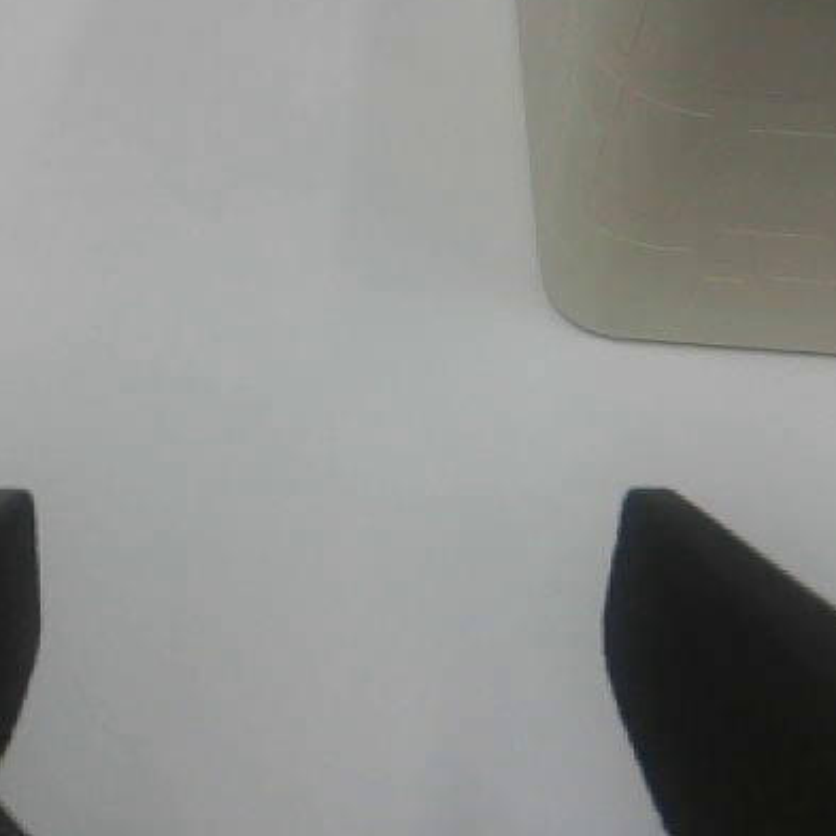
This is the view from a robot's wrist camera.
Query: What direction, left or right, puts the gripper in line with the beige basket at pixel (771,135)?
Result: Right
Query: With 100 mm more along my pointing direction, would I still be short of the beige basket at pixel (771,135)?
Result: Yes
